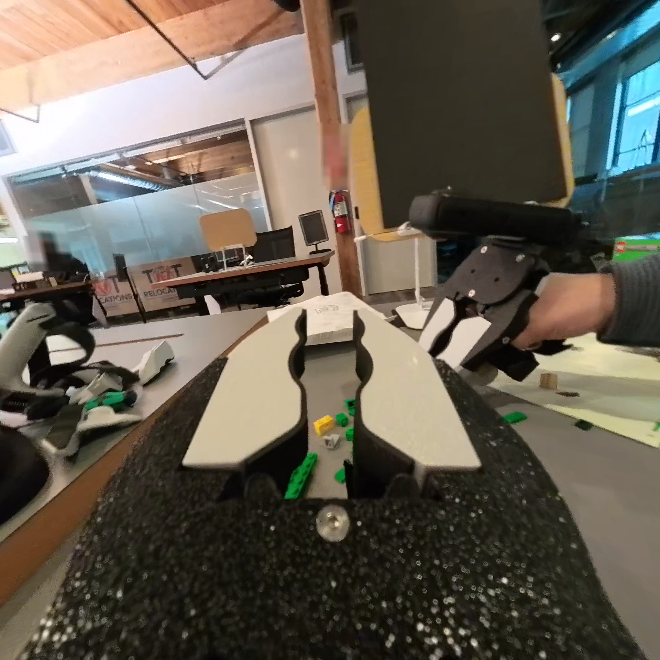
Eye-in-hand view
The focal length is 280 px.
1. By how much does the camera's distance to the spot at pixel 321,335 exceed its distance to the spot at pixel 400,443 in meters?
Around 0.33 metres.
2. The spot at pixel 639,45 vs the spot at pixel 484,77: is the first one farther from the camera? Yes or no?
Yes.
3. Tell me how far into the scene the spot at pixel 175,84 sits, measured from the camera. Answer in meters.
Around 3.37 metres.
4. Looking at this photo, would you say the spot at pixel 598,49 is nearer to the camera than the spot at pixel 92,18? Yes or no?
No.
